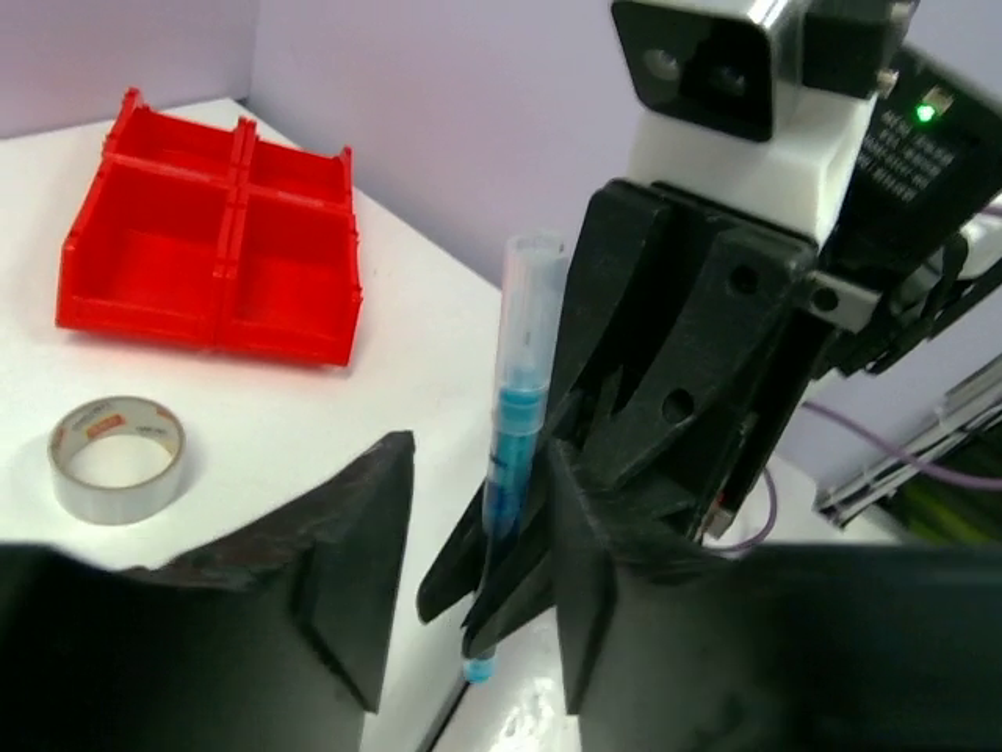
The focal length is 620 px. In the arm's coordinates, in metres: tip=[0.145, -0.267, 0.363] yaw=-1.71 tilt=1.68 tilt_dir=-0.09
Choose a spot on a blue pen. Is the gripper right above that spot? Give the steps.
Blue pen: pixel (537, 262)
Going straight down, the gripper lands at: (475, 450)
Error right in the image ≈ -0.010 m (measured in the arm's xy plane; from this camera angle, the point appears right of the landing spot)
Error up in the image ≈ -0.005 m (measured in the arm's xy plane; from this camera angle, the point appears above the landing spot)
Image right, in the arm's axes = (cos(yaw), sin(yaw)) = (cos(-1.71), sin(-1.71)) = (-0.139, -0.990)
Image up, in the arm's axes = (-sin(yaw), cos(yaw)) = (0.990, -0.139)
Move = error right × image right + error up × image up = -0.010 × (-0.139, -0.990) + (-0.005) × (0.990, -0.139) = (-0.004, 0.011) m
Target = tip + move = (0.145, -0.267) + (-0.004, 0.011) = (0.141, -0.256) m
Distance to move = √((-0.004)² + 0.011²) = 0.012 m
Lined up (within 0.02 m)? 0.012 < 0.02, so yes
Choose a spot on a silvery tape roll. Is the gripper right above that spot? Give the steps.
Silvery tape roll: pixel (113, 415)
Going straight down, the gripper lands at: (475, 450)
Error right in the image ≈ -0.180 m
Error up in the image ≈ 0.219 m
Image right, in the arm's axes = (cos(yaw), sin(yaw)) = (cos(-1.71), sin(-1.71)) = (-0.139, -0.990)
Image up, in the arm's axes = (-sin(yaw), cos(yaw)) = (0.990, -0.139)
Move = error right × image right + error up × image up = -0.180 × (-0.139, -0.990) + 0.219 × (0.990, -0.139) = (0.242, 0.148) m
Target = tip + move = (0.145, -0.267) + (0.242, 0.148) = (0.387, -0.119) m
Distance to move = √(0.242² + 0.148²) = 0.284 m
Lined up (within 0.02 m)? 0.284 ≥ 0.02, so no
